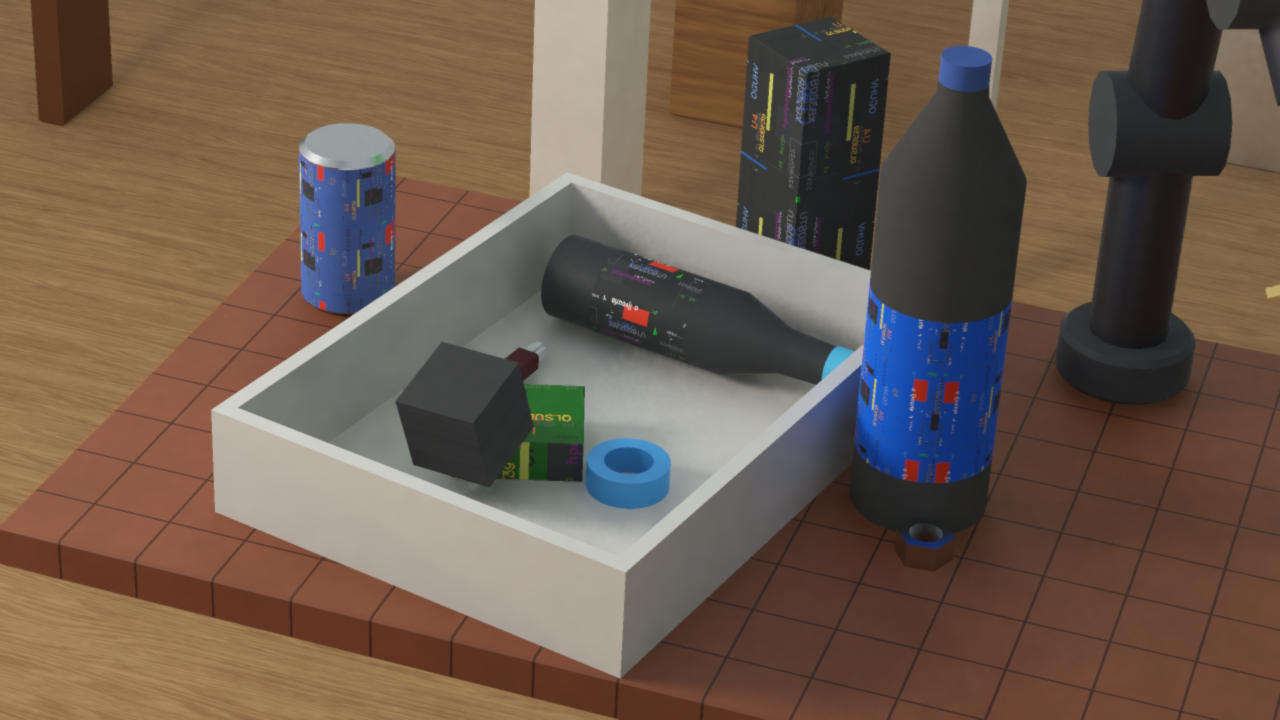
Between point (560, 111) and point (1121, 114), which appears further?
point (560, 111)

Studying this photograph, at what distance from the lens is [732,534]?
5.763 ft

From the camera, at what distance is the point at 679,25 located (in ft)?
13.193

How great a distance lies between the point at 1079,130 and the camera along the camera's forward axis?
4112mm

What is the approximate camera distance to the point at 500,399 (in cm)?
178.4

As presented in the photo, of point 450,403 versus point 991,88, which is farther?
point 991,88

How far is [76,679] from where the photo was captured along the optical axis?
2.911m

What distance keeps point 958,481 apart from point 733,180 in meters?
2.150

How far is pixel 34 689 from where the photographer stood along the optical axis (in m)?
2.894

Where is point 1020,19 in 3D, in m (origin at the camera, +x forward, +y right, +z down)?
(4.442, 0.585, -0.524)

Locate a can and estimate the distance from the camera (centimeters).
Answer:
[346,217], 198.3 centimeters

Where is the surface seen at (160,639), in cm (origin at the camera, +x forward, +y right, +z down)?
(297.5, -49.4, 28.8)

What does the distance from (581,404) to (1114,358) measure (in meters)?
0.368

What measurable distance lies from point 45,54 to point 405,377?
84.15 inches

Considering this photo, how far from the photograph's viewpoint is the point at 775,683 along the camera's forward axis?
168.1cm

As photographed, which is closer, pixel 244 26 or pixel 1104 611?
pixel 1104 611

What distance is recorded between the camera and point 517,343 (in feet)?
6.560

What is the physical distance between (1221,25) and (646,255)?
24.76 inches
